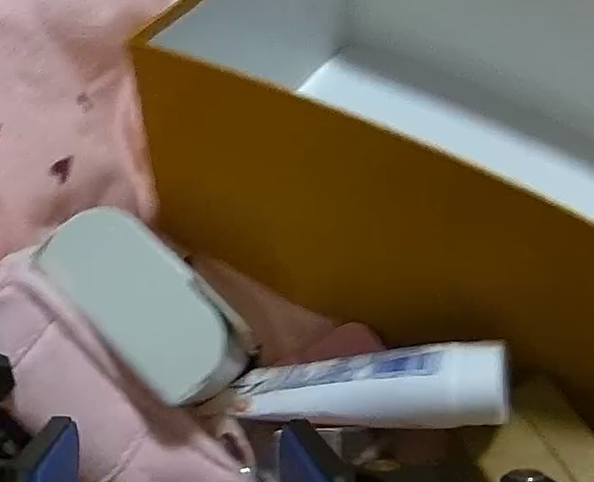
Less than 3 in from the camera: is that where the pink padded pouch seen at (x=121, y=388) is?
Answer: No.
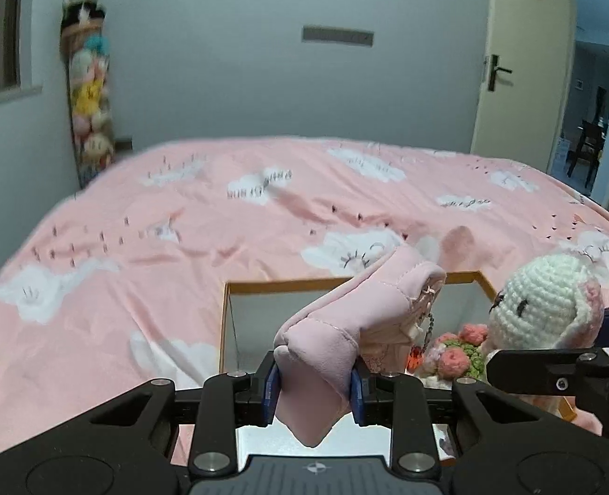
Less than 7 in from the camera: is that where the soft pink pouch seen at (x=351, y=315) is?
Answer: Yes.
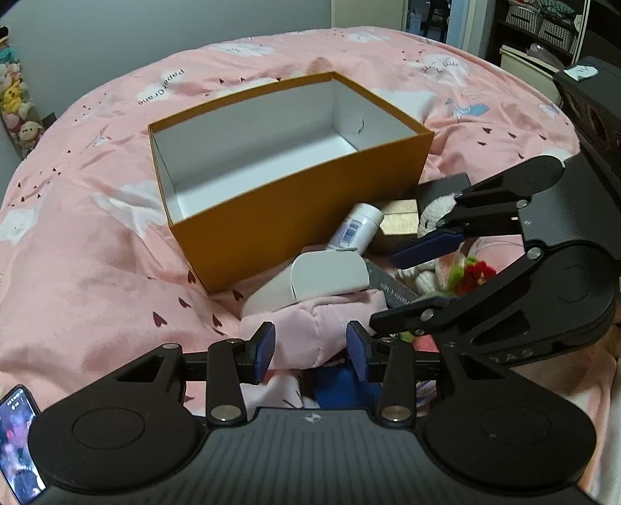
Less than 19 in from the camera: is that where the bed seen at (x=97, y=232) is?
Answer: Yes.
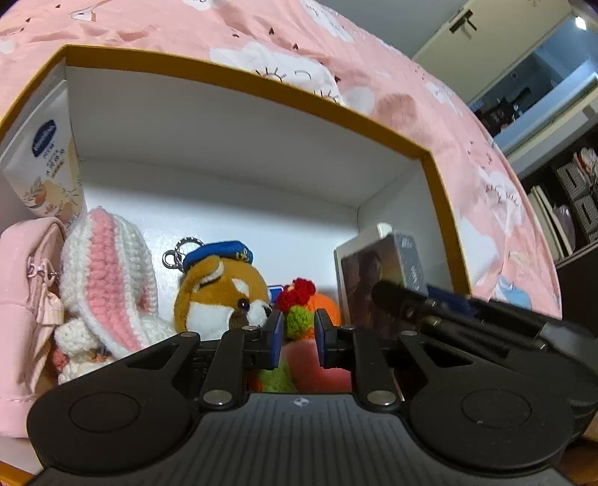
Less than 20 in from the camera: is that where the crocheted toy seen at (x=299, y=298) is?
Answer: Yes.
